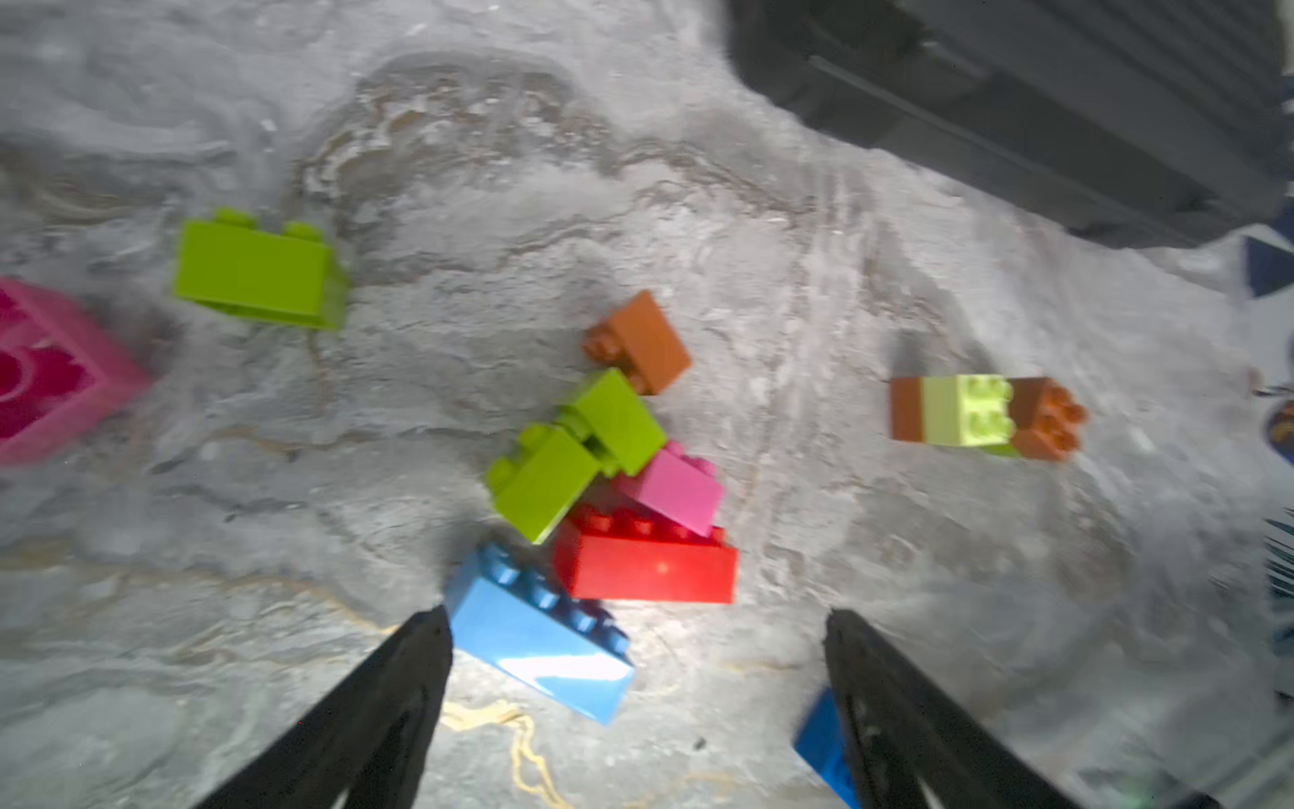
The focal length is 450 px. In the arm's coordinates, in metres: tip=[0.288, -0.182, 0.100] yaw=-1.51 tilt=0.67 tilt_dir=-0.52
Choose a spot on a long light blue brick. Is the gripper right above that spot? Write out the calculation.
Long light blue brick: pixel (540, 629)
Where the gripper would land: (557, 549)
Gap right in the picture ~ -0.007 m
Gap up in the picture ~ -0.021 m
Picture right, in the arm's axes = (cos(yaw), sin(yaw)) = (cos(-1.51), sin(-1.51)) = (0.061, -0.998)
Picture up, in the arm's axes = (-sin(yaw), cos(yaw)) = (0.998, 0.061)
Move = gap right * picture right + gap up * picture up = -0.007 * (0.061, -0.998) + (-0.021) * (0.998, 0.061) = (-0.021, 0.006) m
Goal = tip + move = (0.288, -0.182) + (-0.021, 0.006) = (0.267, -0.176) m
Length of the move = sqrt((-0.021)**2 + 0.006**2) = 0.022 m
Lined up (within 0.02 m)? 0.022 >= 0.02, so no
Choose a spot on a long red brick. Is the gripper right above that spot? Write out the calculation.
Long red brick: pixel (648, 567)
Where the gripper would land: (557, 549)
Gap right in the picture ~ 0.031 m
Gap up in the picture ~ -0.007 m
Picture right, in the arm's axes = (cos(yaw), sin(yaw)) = (cos(-1.51), sin(-1.51)) = (0.061, -0.998)
Picture up, in the arm's axes = (-sin(yaw), cos(yaw)) = (0.998, 0.061)
Move = gap right * picture right + gap up * picture up = 0.031 * (0.061, -0.998) + (-0.007) * (0.998, 0.061) = (-0.005, -0.031) m
Goal = tip + move = (0.288, -0.182) + (-0.005, -0.031) = (0.283, -0.213) m
Length of the move = sqrt((-0.005)**2 + (-0.031)**2) = 0.031 m
Lined up (within 0.02 m)? 0.031 >= 0.02, so no
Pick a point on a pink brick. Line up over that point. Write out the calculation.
Pink brick: pixel (676, 489)
Where the gripper would land: (557, 549)
Gap right in the picture ~ 0.042 m
Gap up in the picture ~ 0.018 m
Picture right, in the arm's axes = (cos(yaw), sin(yaw)) = (cos(-1.51), sin(-1.51)) = (0.061, -0.998)
Picture up, in the arm's axes = (-sin(yaw), cos(yaw)) = (0.998, 0.061)
Move = gap right * picture right + gap up * picture up = 0.042 * (0.061, -0.998) + 0.018 * (0.998, 0.061) = (0.021, -0.041) m
Goal = tip + move = (0.288, -0.182) + (0.021, -0.041) = (0.309, -0.223) m
Length of the move = sqrt(0.021**2 + (-0.041)**2) = 0.046 m
Lined up already (within 0.02 m)? 0.046 >= 0.02, so no
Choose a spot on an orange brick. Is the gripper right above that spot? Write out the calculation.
Orange brick: pixel (641, 342)
Where the gripper would land: (557, 549)
Gap right in the picture ~ 0.027 m
Gap up in the picture ~ 0.068 m
Picture right, in the arm's axes = (cos(yaw), sin(yaw)) = (cos(-1.51), sin(-1.51)) = (0.061, -0.998)
Picture up, in the arm's axes = (-sin(yaw), cos(yaw)) = (0.998, 0.061)
Move = gap right * picture right + gap up * picture up = 0.027 * (0.061, -0.998) + 0.068 * (0.998, 0.061) = (0.070, -0.023) m
Goal = tip + move = (0.288, -0.182) + (0.070, -0.023) = (0.358, -0.205) m
Length of the move = sqrt(0.070**2 + (-0.023)**2) = 0.074 m
Lined up (within 0.02 m)? 0.074 >= 0.02, so no
